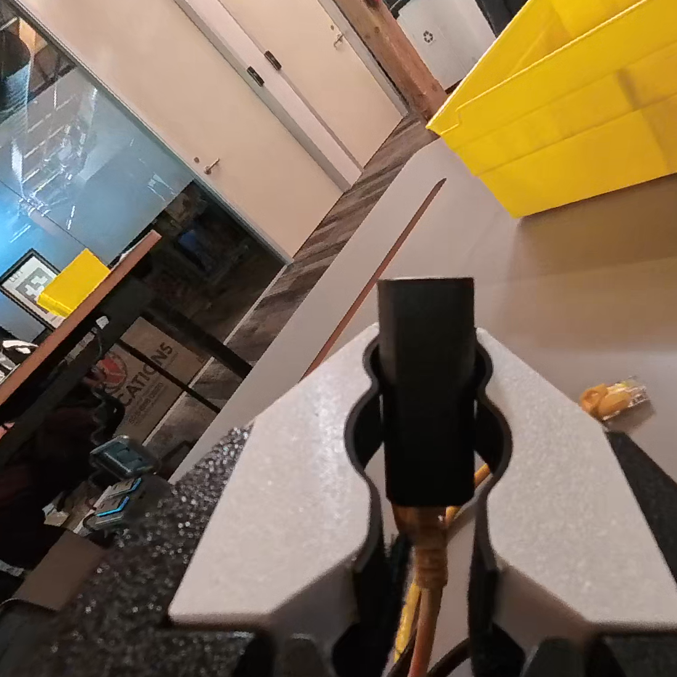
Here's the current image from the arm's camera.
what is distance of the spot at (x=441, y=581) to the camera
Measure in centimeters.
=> 11.8
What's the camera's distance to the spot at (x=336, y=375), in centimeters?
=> 10.9
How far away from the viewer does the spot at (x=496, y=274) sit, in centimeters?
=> 37.3
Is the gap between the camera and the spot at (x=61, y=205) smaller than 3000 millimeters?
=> No.
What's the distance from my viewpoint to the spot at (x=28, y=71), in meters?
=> 3.734
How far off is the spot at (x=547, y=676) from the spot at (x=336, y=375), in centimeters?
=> 7.0
